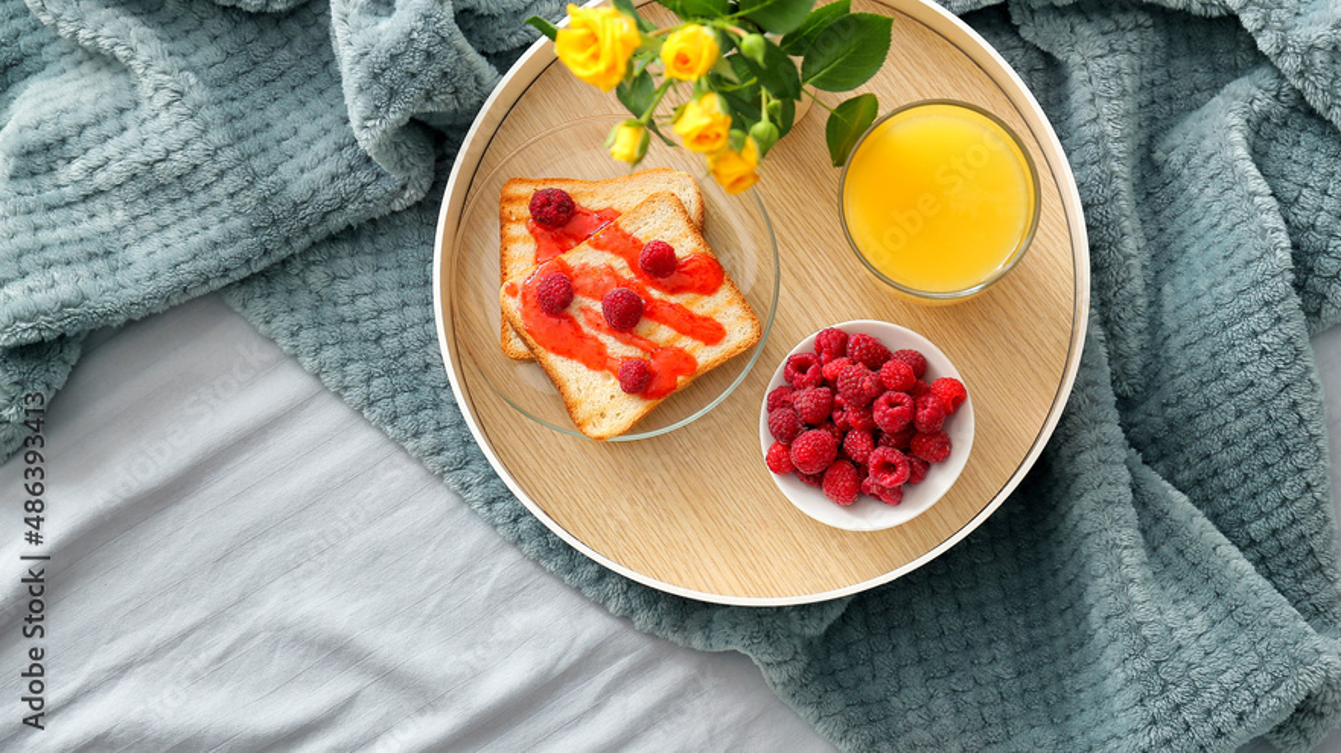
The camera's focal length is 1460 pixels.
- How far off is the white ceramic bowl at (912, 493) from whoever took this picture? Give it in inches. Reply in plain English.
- The distance between the lens and the white ceramic bowl at (912, 493) is 28.4 in.
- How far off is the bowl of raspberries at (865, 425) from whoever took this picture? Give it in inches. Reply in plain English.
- The distance between the lens and the bowl of raspberries at (865, 425) is 28.2 in.
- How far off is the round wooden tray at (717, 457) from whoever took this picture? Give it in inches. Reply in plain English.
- The distance between the lens and the round wooden tray at (717, 457) is 30.1 in.
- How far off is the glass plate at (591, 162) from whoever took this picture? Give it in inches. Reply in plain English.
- The distance between the lens and the glass plate at (591, 162) is 30.4 in.
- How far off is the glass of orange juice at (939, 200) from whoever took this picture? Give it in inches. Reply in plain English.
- The distance between the lens and the glass of orange juice at (939, 200) is 28.5 in.
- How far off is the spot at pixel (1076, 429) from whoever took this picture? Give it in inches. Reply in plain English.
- The distance between the lens and the spot at pixel (1076, 429) is 32.2 in.
